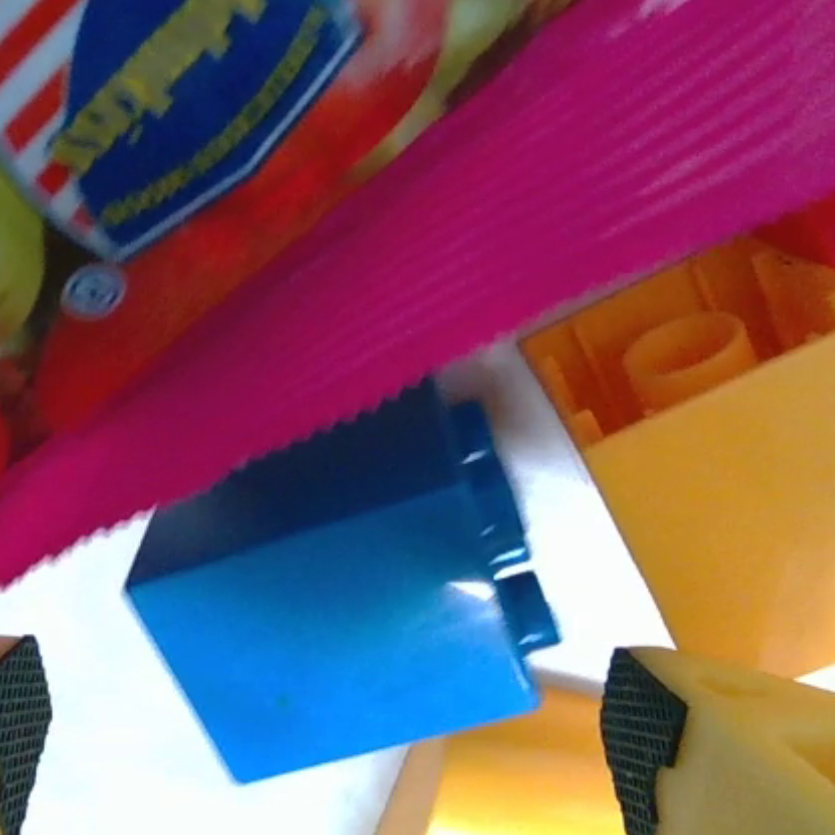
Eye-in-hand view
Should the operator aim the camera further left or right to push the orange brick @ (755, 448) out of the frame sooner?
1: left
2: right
1
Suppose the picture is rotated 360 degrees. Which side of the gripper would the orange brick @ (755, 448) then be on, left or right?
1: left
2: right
2
